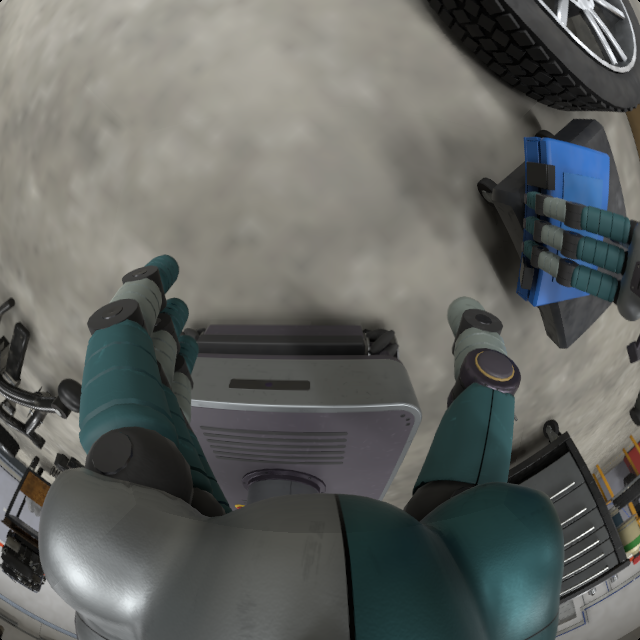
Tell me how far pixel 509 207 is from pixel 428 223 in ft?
0.671

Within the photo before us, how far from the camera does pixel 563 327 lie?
42.8 cm

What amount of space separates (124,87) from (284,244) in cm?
55.1

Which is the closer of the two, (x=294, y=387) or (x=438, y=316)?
(x=294, y=387)

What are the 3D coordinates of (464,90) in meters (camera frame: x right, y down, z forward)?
(0.296, -0.470, 0.358)

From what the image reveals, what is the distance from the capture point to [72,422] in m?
0.994

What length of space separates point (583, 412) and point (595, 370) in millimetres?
434

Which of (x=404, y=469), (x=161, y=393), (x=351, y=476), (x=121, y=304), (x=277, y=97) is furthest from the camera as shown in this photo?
(x=404, y=469)

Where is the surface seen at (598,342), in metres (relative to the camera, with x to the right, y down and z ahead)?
(1.187, 0.096, 0.718)

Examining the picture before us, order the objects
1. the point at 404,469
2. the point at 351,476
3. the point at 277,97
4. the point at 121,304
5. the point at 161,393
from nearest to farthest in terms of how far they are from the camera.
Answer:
1. the point at 161,393
2. the point at 121,304
3. the point at 277,97
4. the point at 351,476
5. the point at 404,469

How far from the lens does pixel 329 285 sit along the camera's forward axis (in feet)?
1.971

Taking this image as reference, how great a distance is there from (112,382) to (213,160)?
53.5 cm

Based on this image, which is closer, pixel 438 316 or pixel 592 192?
pixel 592 192

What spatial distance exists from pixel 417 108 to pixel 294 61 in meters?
0.254

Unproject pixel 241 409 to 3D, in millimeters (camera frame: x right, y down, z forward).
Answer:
(-127, 145, 411)

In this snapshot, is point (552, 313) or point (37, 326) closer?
point (552, 313)

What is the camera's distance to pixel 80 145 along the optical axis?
14.88 inches

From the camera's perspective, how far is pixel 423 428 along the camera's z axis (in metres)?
0.901

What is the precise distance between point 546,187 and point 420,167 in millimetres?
275

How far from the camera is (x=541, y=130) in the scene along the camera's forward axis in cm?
35.2

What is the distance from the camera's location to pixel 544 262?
0.863ft

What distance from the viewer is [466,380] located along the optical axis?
0.398 feet

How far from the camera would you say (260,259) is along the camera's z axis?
1.858 feet
